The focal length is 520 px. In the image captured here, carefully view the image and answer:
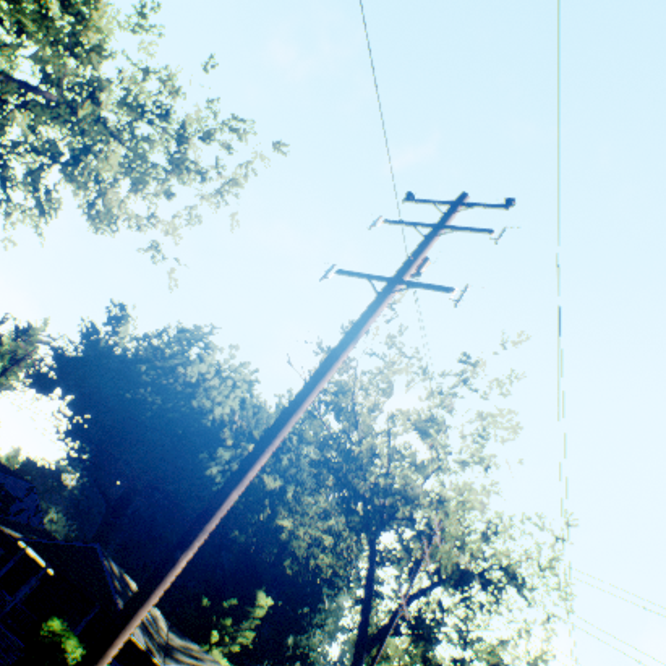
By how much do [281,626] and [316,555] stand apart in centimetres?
1002

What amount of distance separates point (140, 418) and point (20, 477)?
18.7m

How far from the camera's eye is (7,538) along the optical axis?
39002 mm

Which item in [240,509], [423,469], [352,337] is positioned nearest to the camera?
[352,337]

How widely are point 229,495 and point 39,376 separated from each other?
6600 centimetres

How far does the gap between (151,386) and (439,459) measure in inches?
1515

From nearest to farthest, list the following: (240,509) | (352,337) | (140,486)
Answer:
1. (352,337)
2. (240,509)
3. (140,486)

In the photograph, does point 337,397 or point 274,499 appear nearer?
point 337,397

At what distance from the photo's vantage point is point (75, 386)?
6366cm

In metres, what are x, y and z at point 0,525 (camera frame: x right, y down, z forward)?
(-24.93, 14.43, 38.55)

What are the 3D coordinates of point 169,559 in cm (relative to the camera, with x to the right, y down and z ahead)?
(-162, 223, 514)

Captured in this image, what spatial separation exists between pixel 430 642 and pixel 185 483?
30.4 m

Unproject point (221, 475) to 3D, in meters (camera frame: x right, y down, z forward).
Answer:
(-11.09, 13.99, 51.08)

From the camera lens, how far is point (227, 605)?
51.4m

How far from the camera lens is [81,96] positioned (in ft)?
58.2

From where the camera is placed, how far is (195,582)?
56.8 m

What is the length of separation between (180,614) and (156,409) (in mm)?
21041

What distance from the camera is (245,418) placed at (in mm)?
67423

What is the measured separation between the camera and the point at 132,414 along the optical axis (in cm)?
5646

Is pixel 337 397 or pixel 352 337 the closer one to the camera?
pixel 352 337

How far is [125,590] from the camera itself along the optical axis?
98.9 ft

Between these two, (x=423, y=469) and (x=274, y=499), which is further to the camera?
(x=274, y=499)

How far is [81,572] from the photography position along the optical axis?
29.9 meters
